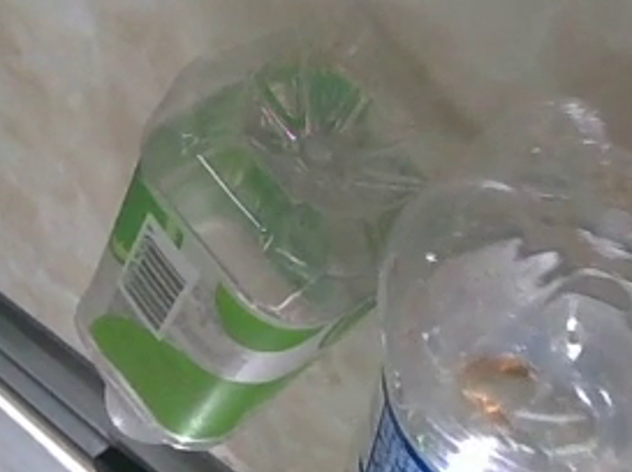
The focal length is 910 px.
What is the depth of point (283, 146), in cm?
19.2
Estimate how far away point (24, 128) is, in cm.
34.4
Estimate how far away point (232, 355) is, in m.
0.193
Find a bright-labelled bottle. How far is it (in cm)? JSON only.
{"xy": [290, 144], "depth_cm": 19.2}
